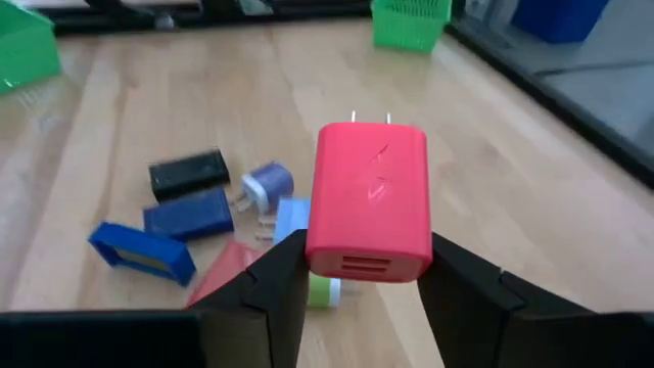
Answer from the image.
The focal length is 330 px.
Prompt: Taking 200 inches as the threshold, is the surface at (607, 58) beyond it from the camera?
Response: no

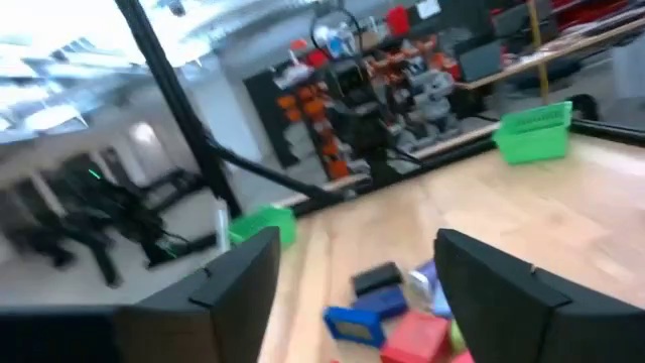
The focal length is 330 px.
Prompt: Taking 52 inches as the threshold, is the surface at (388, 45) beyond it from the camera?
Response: yes

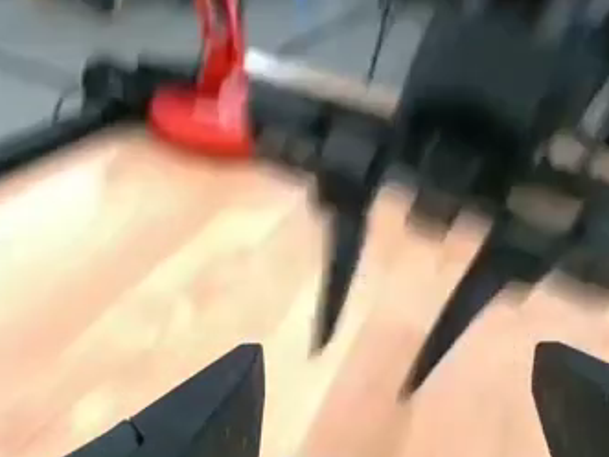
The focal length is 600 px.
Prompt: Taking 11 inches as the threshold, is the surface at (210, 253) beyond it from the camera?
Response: yes

